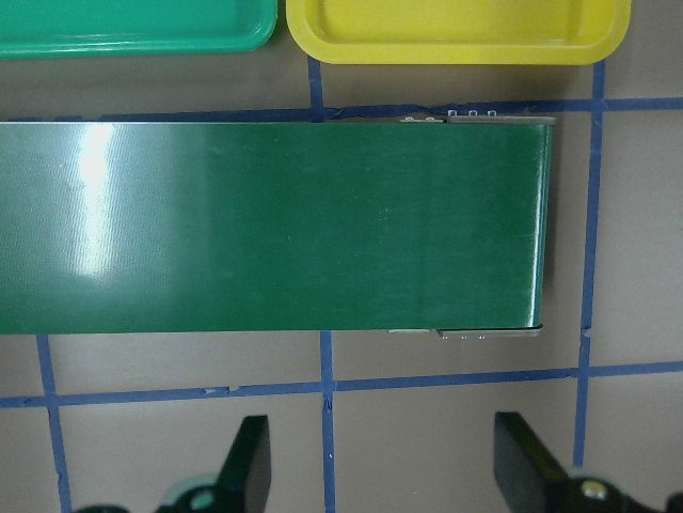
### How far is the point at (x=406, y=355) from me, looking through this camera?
About 17.8 inches.

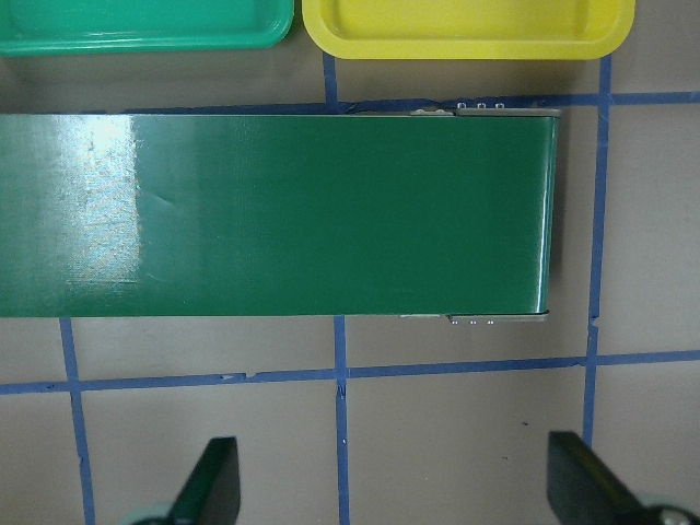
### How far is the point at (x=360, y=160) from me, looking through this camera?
About 14.7 inches.

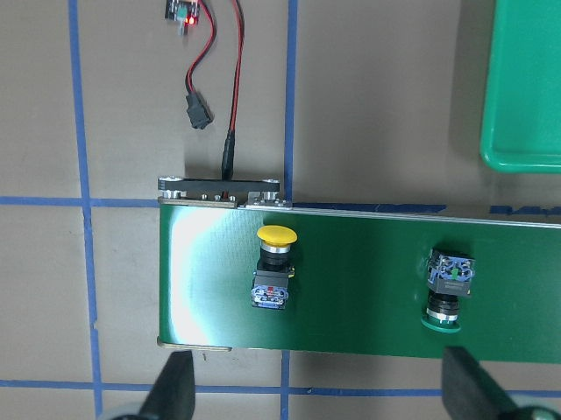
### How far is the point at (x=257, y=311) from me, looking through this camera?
About 16.6 inches.

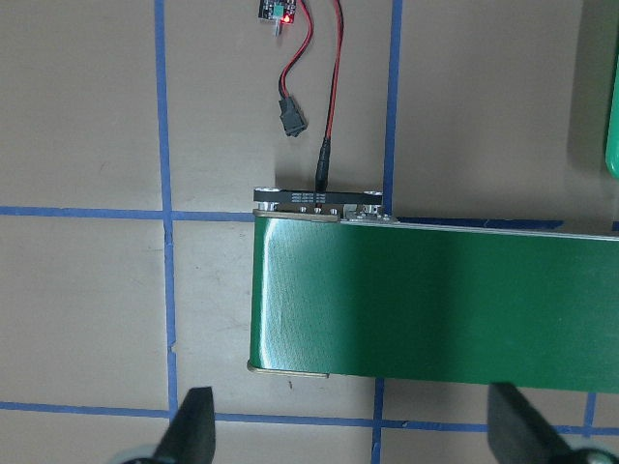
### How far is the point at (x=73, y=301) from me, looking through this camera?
About 20.2 inches.

